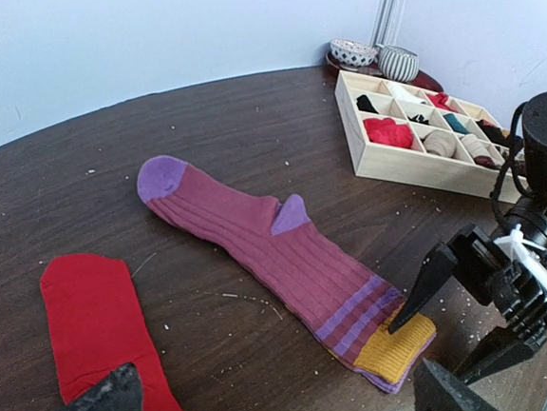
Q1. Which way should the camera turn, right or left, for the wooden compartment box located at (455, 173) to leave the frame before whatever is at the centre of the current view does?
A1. left

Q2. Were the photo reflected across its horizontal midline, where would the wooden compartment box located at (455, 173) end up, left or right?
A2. right

